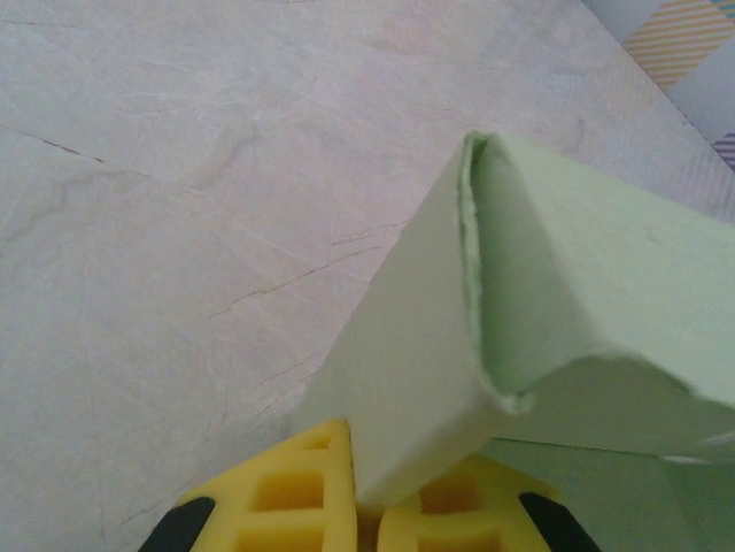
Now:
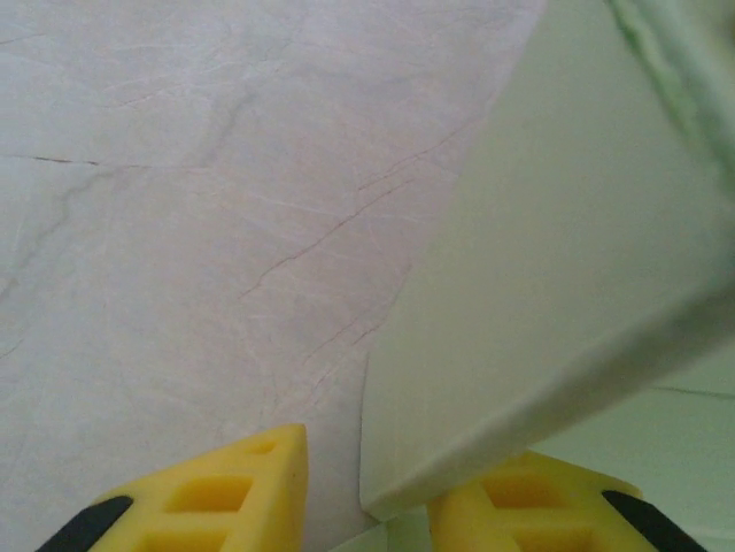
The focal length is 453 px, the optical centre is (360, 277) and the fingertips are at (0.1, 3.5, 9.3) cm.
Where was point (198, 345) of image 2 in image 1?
[163, 352]
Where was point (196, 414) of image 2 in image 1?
[149, 416]
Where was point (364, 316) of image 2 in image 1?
[315, 358]
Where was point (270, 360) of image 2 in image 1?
[226, 380]
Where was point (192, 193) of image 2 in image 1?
[186, 211]
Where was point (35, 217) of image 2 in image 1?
[32, 197]
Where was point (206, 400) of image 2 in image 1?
[160, 405]
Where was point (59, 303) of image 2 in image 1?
[39, 284]
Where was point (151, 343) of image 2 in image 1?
[120, 341]
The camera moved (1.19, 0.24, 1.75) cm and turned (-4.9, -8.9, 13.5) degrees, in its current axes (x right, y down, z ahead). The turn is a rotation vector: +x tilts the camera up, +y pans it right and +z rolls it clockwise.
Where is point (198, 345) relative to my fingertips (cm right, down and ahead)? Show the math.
Same point in image 1: (163, 352)
Lens distortion: small
Without the rotation = (163, 352) rotated by (4.9, 8.9, -13.5) degrees = (260, 343)
Shift in x = 260 − 198 = 62 px
Pixels from centre = 260 − 360 = -100 px
Depth = (focal length × move right − pixels from centre × move ahead) ÷ shift = (453 × 1.19 − (-100) × 1.75) ÷ 62 = (539.07 − (-175)) ÷ 62 = 714.07 ÷ 62 = 11.5 cm
Right of the camera = (x − centre x) × depth ÷ focal length = (198 − 360) × 11.5 ÷ 453 = -4.1 cm
Down from the camera = (y − centre y) × depth ÷ focal length = (345 − 277) × 11.5 ÷ 453 = 1.7 cm
Offset = (right, down, depth) − fingertips = (-4.1, 1.7, 11.5) − (0.1, 3.5, 9.3) = (-4.2, -1.8, 2.2) cm
Between the fingers? no
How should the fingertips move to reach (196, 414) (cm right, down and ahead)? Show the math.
Same point in image 1: (149, 416)
Lens distortion: small
Without the rotation = (149, 416) rotated by (4.9, 8.9, -13.5) degrees = (263, 403)
Shift in x = 263 − 196 = 67 px
Pixels from centre = 263 − 360 = -97 px
Depth = (focal length × move right − pixels from centre × move ahead) ÷ shift = (453 × 1.19 − (-97) × 1.75) ÷ 67 = (539.07 − (-169.75)) ÷ 67 = 708.82 ÷ 67 = 10.6 cm
Right of the camera = (x − centre x) × depth ÷ focal length = (196 − 360) × 10.6 ÷ 453 = -3.8 cm
Down from the camera = (y − centre y) × depth ÷ focal length = (414 − 277) × 10.6 ÷ 453 = 3.2 cm
Offset = (right, down, depth) − fingertips = (-3.8, 3.2, 10.6) − (0.1, 3.5, 9.3) = (-3.9, -0.3, 1.3) cm
Between the fingers? maybe
